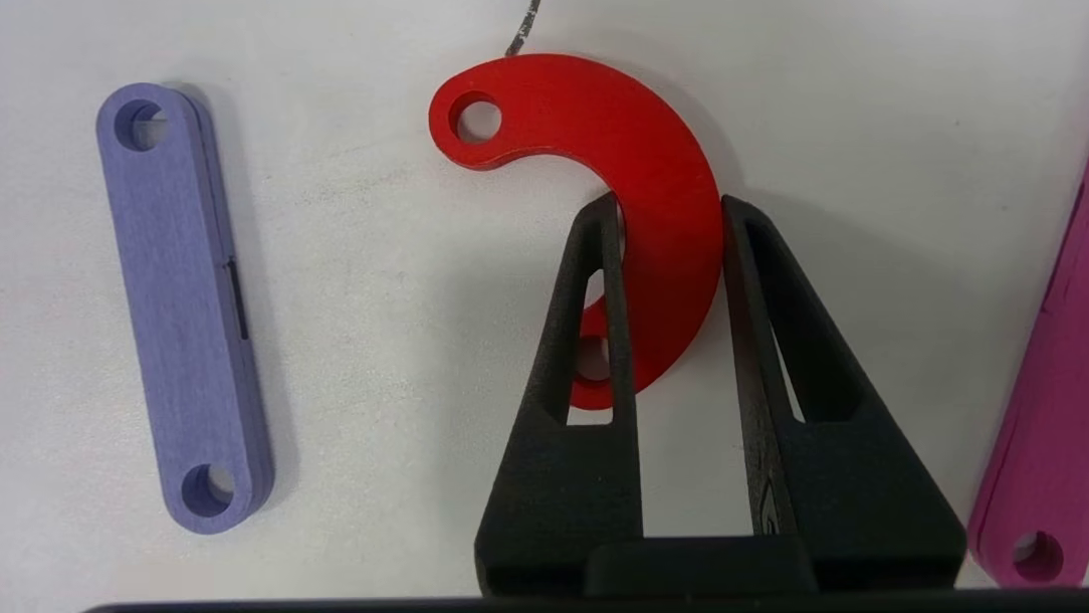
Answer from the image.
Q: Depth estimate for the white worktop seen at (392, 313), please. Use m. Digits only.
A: 0.128
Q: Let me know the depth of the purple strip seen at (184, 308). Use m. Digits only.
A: 0.123
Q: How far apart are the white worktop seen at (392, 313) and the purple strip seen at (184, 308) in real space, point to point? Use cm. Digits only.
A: 3.9
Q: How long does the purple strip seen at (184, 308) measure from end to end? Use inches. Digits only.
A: 3.4
